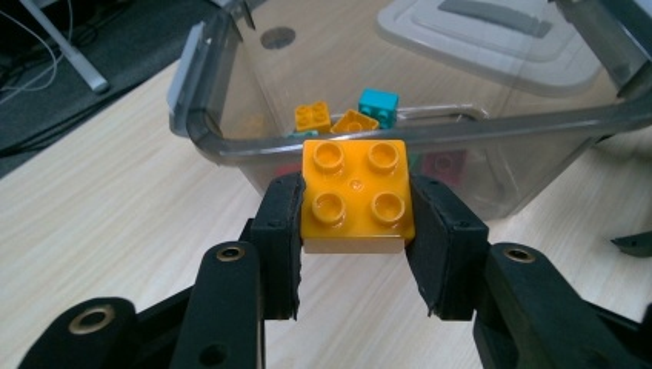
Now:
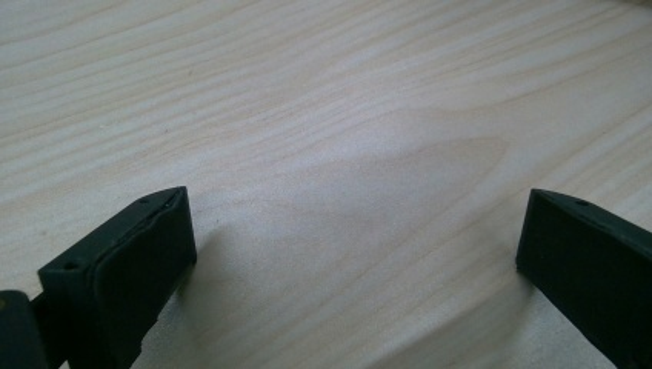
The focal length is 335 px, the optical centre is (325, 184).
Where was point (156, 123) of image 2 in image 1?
out of view
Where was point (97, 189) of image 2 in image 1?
out of view
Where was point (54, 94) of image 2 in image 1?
out of view
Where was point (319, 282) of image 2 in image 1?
out of view
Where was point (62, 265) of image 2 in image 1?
on the gripper
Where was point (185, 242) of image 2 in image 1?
on the gripper
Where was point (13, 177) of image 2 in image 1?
out of view
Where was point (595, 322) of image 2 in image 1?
on the gripper
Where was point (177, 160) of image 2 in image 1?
out of view
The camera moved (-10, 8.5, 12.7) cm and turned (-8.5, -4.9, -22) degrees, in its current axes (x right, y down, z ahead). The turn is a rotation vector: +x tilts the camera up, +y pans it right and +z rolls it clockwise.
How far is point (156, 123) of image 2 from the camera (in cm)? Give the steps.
In image 1: out of view, so can't triangulate
Depth by eye: about 11.8 cm
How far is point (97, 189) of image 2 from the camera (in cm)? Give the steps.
In image 1: out of view, so can't triangulate
Depth by eye: about 10.7 cm
